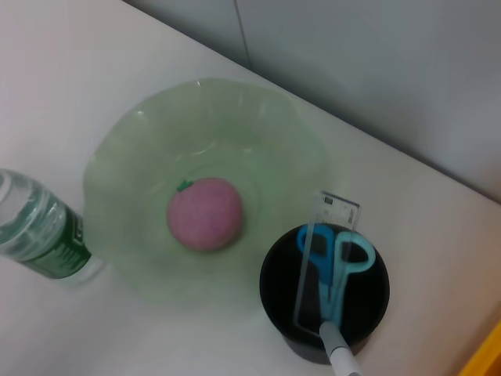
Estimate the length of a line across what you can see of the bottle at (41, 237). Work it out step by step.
Actual span ≈ 5.7 cm
Endpoints: (27, 266), (60, 200)
Span in the image = √((60 − 27)² + (266 − 200)²) = 74 px
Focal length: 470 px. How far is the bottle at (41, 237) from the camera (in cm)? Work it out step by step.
Distance from the camera = focal length × actual span / span in the image = 470 × 5.7 / 74 = 36.2 cm
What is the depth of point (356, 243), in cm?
30.9
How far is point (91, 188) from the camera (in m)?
0.420
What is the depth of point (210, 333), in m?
0.402
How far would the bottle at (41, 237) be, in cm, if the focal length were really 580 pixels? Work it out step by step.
Distance from the camera = focal length × actual span / span in the image = 580 × 5.7 / 74 = 44.7 cm
